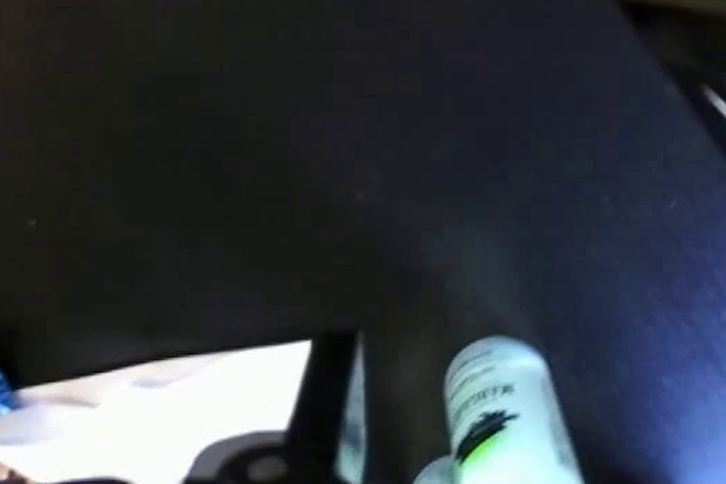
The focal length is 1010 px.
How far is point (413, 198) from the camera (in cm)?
42.6
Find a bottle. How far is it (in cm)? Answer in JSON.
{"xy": [519, 483], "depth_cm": 36.4}
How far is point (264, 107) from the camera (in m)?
0.403
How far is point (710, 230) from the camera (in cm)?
44.3
